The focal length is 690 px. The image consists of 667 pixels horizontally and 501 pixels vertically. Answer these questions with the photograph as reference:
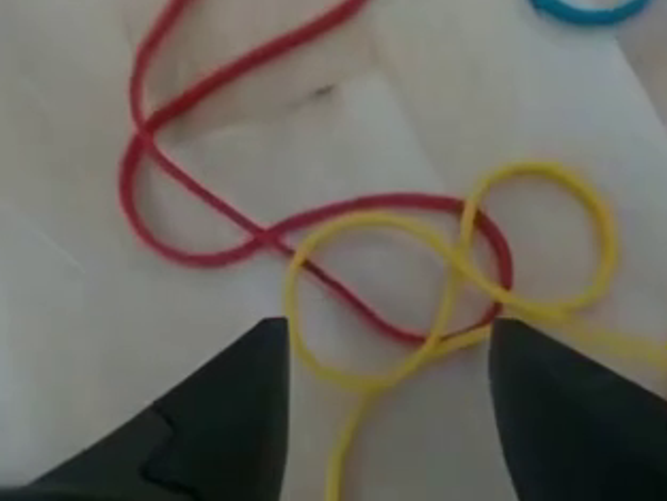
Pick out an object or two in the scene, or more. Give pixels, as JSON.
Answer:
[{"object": "thin yellow rubber band", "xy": [442, 299]}]

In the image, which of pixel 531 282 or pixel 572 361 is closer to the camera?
pixel 572 361

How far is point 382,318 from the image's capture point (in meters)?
0.122

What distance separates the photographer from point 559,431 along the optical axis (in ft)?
0.268

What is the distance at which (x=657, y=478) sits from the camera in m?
0.062

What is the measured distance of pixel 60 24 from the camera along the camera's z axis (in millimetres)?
131

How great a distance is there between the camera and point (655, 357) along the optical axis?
0.402ft

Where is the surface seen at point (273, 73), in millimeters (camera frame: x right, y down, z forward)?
(-11, -34, 131)

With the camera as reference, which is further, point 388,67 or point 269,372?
point 388,67

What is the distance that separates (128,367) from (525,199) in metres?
0.077

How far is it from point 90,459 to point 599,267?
0.096m

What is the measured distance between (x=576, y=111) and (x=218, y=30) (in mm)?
71

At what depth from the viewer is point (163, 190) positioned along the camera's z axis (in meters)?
0.125

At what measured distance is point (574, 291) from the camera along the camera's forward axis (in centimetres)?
12.5

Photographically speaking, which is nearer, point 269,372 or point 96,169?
point 269,372

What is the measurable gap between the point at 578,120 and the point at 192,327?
3.23 inches

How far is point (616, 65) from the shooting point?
0.135 meters

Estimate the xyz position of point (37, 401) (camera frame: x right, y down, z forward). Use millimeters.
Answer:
(-50, 25, 116)
